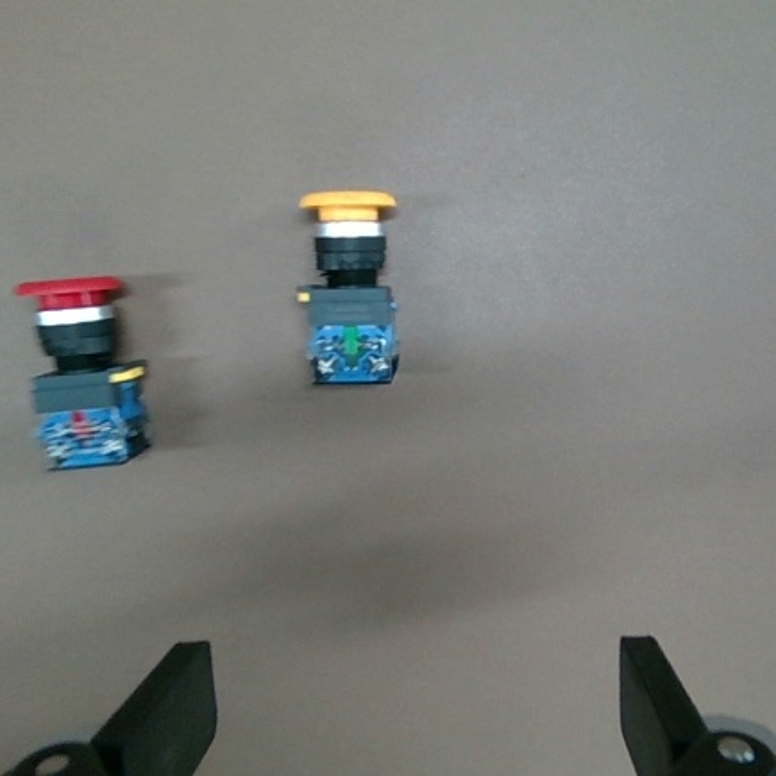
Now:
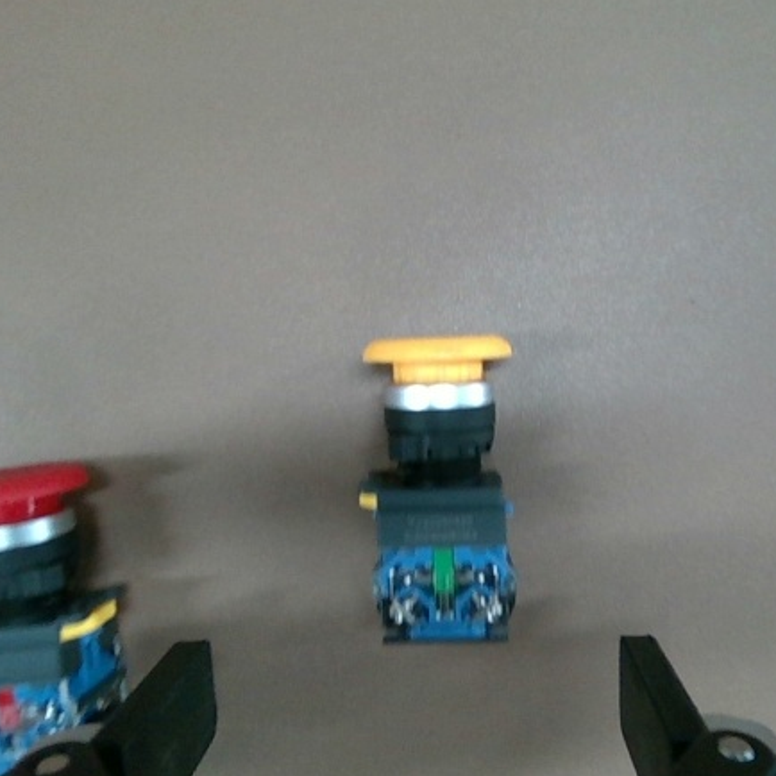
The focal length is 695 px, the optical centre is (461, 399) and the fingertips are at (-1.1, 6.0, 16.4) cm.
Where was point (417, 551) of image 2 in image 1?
[334, 328]
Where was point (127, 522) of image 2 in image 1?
[147, 319]
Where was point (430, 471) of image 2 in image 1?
[342, 277]
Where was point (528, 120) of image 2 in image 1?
[414, 46]
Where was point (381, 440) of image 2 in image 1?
[313, 258]
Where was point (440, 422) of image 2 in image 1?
[348, 246]
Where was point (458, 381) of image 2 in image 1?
[360, 220]
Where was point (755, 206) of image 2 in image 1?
[567, 112]
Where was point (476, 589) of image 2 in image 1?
[371, 352]
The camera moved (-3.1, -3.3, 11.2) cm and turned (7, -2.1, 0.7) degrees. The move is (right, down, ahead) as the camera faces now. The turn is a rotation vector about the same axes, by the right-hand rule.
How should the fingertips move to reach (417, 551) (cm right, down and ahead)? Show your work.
In image 1: (334, 328)
Lens distortion: small
Without the rotation = (334, 328) rotated by (-7, 2.1, -0.7) degrees = (360, 415)
Disparity in y = 415 - 551 = -136 px
Pixels from centre = 415 - 399 = 16 px
Depth = (focal length · move down - pixels from centre · move ahead) / disparity = (695 · (-3.3) - 16 · 11.2) / (-136) = (-2293.5 - 179.2) / (-136) = -2472.7 / (-136) = 18.2 cm
Right of the camera = (x - centre x) · depth / focal length = (417 - 461) · 18.2 / 695 = -1.2 cm
Down from the camera = (y - centre y) · depth / focal length = (551 - 399) · 18.2 / 695 = 4.0 cm
Offset = (right, down, depth) - fingertips = (-1.2, 4.0, 18.2) - (-1.1, 6.0, 16.4) = (-0.1, -2.0, 1.8) cm
If I closed now, would that point be between the fingertips? no
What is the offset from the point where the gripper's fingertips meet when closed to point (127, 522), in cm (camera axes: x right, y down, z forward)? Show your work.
In image 1: (147, 319)
Lens distortion: small
Without the rotation = (147, 319) rotated by (-7, 2.1, -0.7) degrees = (179, 408)
Disparity in y = 408 - 522 = -114 px
Pixels from centre = 408 - 399 = 9 px
Depth = (focal length · move down - pixels from centre · move ahead) / disparity = (695 · (-3.3) - 9 · 11.2) / (-114) = (-2293.5 - 100.8) / (-114) = -2394.3 / (-114) = 21.0 cm
Right of the camera = (x - centre x) · depth / focal length = (127 - 461) · 21.0 / 695 = -10.1 cm
Down from the camera = (y - centre y) · depth / focal length = (522 - 399) · 21.0 / 695 = 3.7 cm
Offset = (right, down, depth) - fingertips = (-10.1, 3.7, 21.0) - (-1.1, 6.0, 16.4) = (-9.0, -2.3, 4.6) cm
If I closed now, would that point be between the fingertips? no
